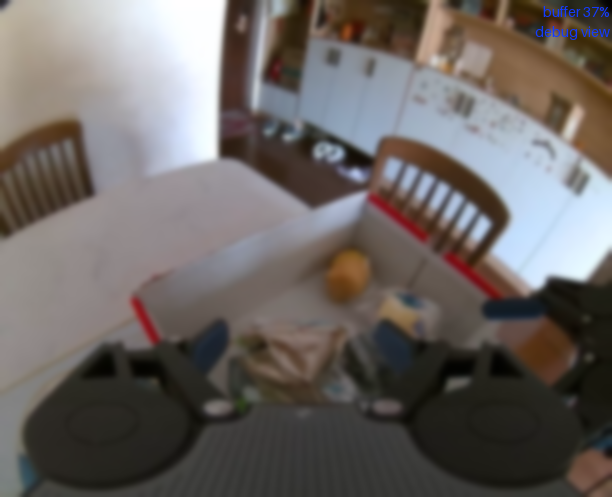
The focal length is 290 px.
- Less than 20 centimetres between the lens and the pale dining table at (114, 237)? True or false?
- False
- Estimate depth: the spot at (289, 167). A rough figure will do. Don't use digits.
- Two hundred twelve centimetres
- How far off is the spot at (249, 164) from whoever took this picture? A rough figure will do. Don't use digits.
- Two hundred eight centimetres
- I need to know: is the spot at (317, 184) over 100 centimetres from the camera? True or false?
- True
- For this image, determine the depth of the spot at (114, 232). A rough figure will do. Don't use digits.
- Thirty-seven centimetres
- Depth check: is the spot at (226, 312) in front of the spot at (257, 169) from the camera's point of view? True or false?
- True
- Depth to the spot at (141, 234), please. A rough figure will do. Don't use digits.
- Thirty-eight centimetres
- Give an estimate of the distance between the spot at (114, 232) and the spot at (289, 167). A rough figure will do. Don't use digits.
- One hundred eighty-seven centimetres
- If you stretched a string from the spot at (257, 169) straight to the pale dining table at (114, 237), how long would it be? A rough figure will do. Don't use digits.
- One hundred seventy-eight centimetres
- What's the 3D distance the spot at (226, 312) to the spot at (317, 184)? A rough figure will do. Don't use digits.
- One hundred eighty-two centimetres
